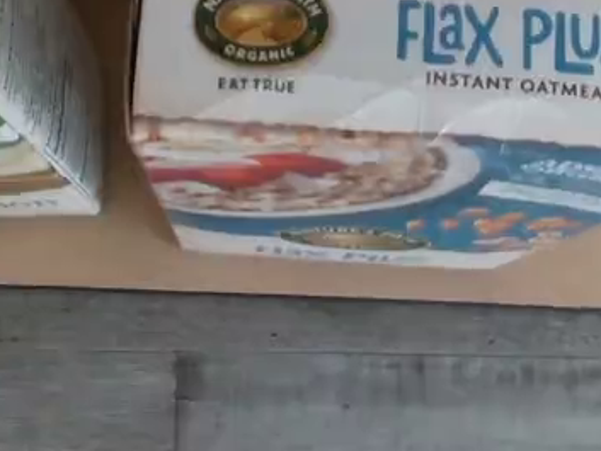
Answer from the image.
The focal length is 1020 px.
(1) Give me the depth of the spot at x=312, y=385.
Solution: Roughly 19.3 inches
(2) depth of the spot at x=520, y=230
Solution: Roughly 11.9 inches
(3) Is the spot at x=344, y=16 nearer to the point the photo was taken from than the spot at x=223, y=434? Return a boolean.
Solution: True
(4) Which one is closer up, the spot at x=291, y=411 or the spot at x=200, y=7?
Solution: The spot at x=200, y=7
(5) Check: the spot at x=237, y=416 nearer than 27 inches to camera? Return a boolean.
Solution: True
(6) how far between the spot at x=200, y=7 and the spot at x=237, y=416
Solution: Roughly 11.9 inches
